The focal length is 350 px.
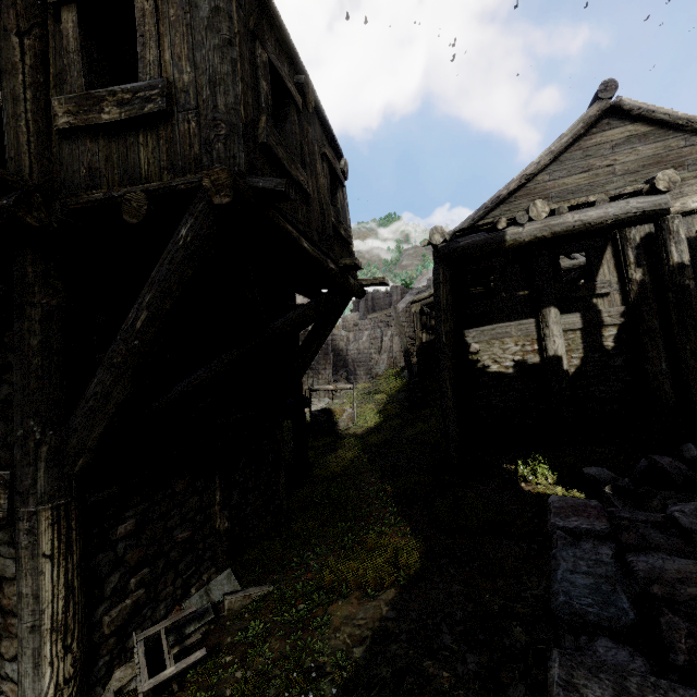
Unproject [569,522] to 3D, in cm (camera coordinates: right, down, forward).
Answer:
(237, 187, 374)

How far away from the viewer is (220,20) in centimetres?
319

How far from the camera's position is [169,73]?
3342mm

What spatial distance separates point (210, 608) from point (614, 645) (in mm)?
4574

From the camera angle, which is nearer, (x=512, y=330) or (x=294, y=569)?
(x=294, y=569)

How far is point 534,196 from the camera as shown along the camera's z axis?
384 inches

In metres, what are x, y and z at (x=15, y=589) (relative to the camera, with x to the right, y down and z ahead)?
(-3.21, 2.33, 3.36)

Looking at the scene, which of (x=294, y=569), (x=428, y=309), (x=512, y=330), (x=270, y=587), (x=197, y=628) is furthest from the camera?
(x=428, y=309)

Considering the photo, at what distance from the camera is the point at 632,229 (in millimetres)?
8703

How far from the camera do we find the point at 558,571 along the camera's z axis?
2.84 m

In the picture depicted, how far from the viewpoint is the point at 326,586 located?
4.99 meters

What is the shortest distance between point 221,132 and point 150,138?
2.81ft

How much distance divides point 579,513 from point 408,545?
9.00ft

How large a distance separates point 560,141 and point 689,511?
9308mm

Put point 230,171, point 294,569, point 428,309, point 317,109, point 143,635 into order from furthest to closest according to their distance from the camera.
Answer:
point 428,309 > point 317,109 > point 294,569 > point 143,635 > point 230,171

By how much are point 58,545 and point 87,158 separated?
3845 millimetres

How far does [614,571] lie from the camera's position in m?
2.80

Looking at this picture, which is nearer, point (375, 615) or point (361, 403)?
point (375, 615)

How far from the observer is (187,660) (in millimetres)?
3658

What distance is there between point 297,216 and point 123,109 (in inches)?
80.0

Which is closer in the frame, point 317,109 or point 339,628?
point 339,628

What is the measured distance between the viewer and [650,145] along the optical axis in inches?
348

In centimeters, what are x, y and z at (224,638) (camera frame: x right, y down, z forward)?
(-156, 366, 439)
